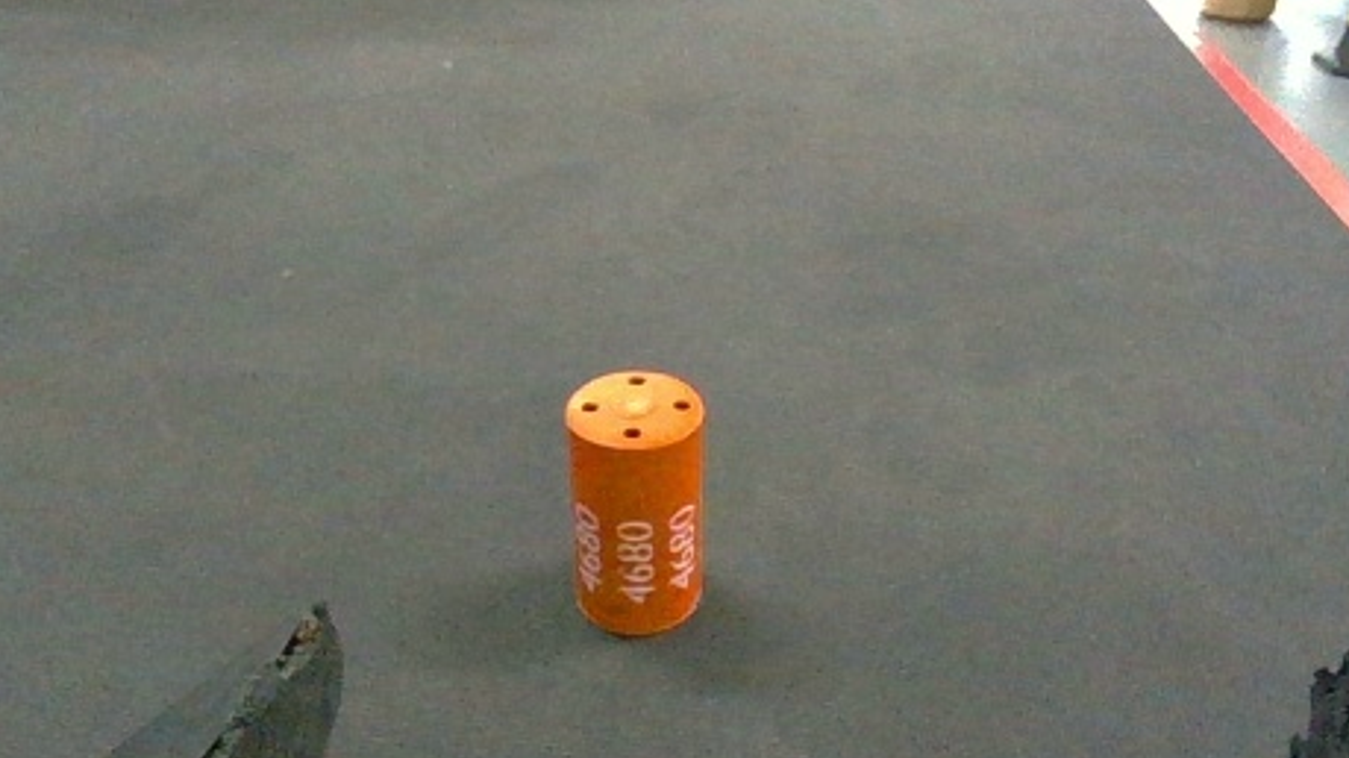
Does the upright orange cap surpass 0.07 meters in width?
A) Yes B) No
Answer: B)
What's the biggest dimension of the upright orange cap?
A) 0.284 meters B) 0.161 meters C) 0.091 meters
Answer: C)
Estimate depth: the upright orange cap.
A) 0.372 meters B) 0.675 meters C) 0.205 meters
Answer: A)
